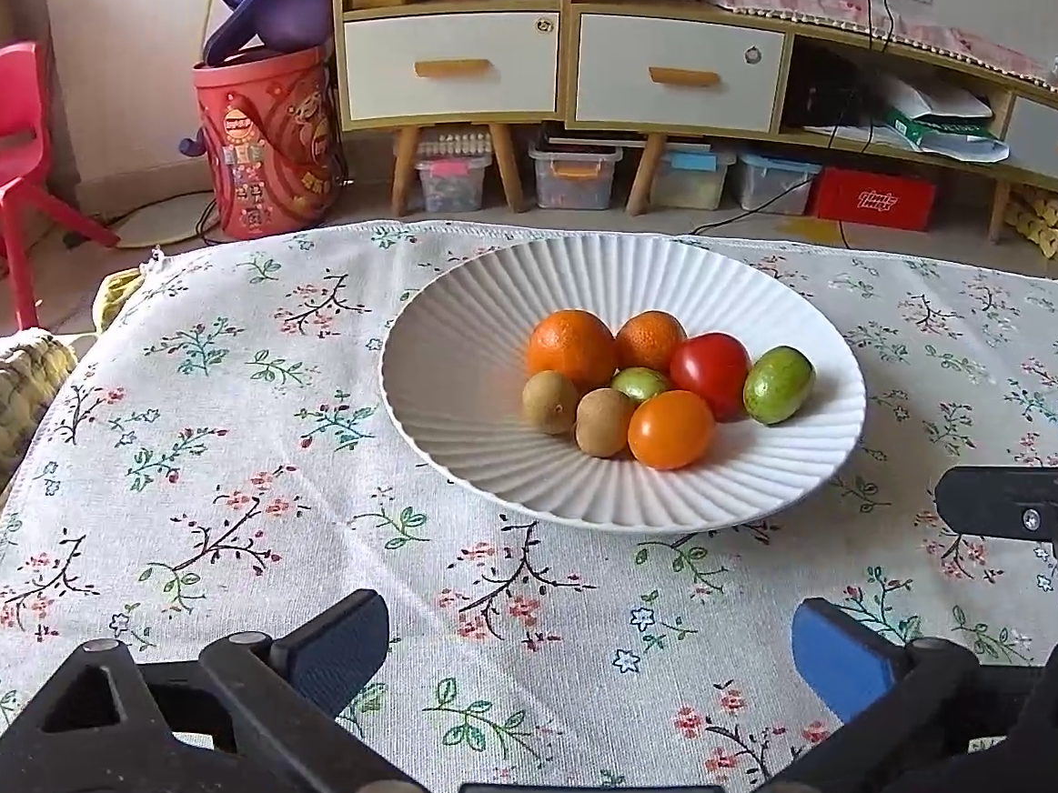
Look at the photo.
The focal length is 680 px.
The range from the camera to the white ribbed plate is 31.2cm.
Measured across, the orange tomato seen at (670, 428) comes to 3.5cm.
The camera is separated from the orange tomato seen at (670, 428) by 25.8cm.
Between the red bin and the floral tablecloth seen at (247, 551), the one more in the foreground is the floral tablecloth.
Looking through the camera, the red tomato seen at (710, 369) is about 28.2cm away.
